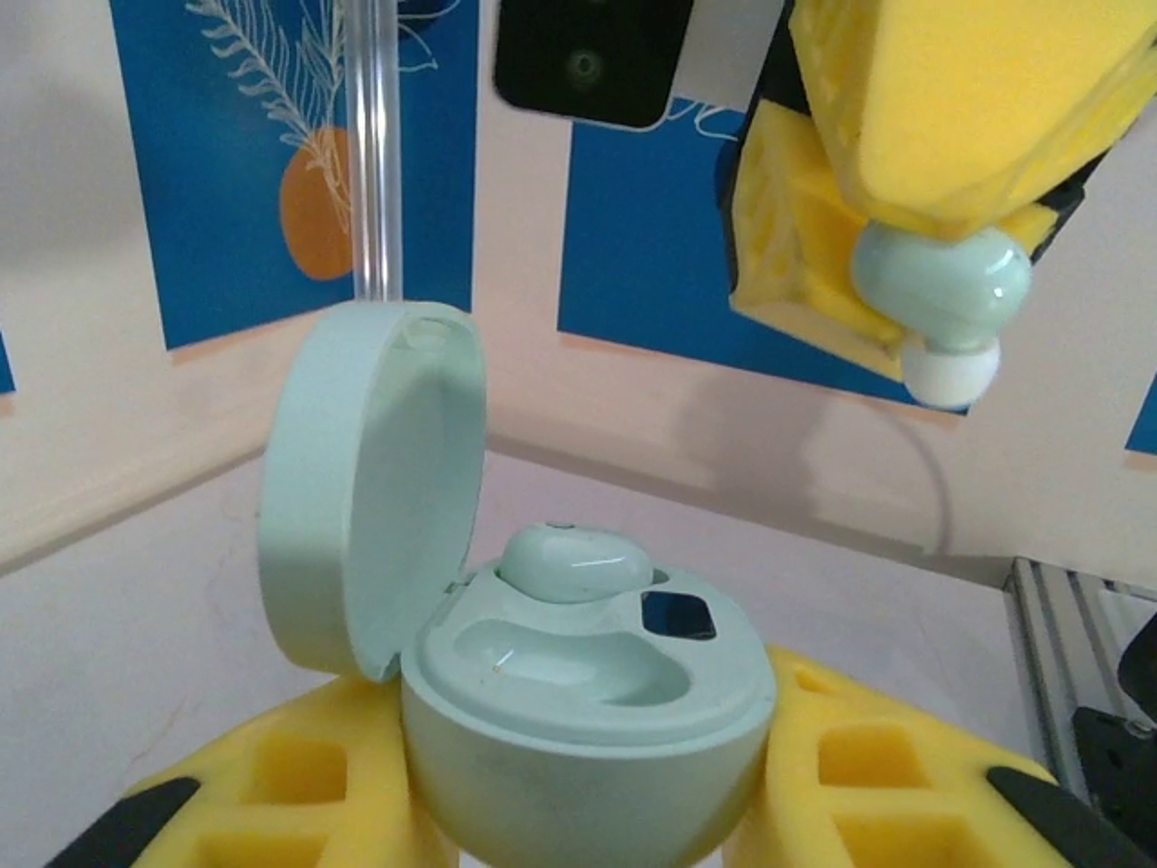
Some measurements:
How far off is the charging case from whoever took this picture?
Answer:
58 mm
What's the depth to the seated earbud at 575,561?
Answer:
91 mm
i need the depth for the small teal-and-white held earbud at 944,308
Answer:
86 mm
